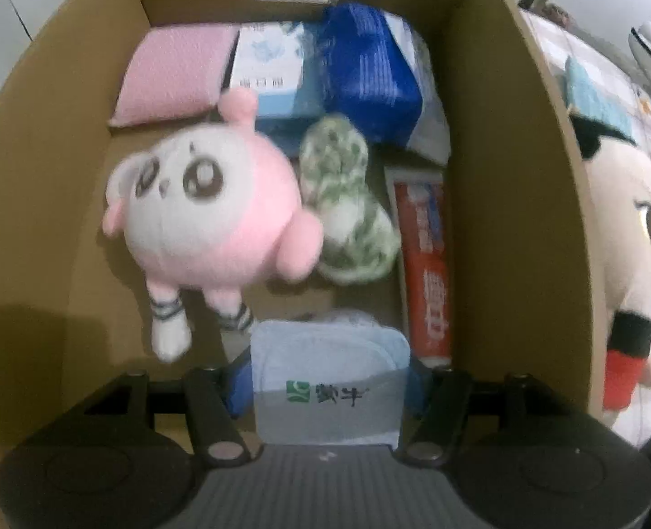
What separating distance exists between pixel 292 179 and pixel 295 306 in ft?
0.253

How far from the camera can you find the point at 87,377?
0.576 ft

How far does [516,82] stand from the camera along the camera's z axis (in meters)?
0.147

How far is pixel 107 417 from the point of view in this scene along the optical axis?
63mm

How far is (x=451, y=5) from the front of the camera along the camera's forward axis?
0.198m

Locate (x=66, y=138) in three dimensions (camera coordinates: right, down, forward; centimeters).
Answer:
(-17.9, -8.9, 17.0)

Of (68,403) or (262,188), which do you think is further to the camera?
(68,403)

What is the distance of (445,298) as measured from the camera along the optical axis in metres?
0.197

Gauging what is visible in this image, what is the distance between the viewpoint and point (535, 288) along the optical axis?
0.444 ft

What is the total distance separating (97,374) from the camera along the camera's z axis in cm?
17.7

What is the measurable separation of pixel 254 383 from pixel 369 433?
47 mm

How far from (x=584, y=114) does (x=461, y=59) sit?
22.3cm

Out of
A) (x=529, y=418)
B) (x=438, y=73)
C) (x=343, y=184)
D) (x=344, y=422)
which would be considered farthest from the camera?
(x=438, y=73)

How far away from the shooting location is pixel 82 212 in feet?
0.644

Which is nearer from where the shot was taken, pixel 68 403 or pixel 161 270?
pixel 161 270

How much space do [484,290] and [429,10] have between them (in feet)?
0.735

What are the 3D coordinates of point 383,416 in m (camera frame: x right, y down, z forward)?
(0.022, 0.056, 0.115)

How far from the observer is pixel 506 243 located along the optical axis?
158 millimetres

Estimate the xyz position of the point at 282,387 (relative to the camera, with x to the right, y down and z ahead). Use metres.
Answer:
(-0.015, 0.044, 0.114)

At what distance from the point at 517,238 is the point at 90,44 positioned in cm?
31.2

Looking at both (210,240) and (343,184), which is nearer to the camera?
(210,240)

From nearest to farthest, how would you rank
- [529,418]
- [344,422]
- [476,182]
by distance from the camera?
[529,418], [344,422], [476,182]

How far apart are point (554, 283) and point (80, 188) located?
11.52 inches
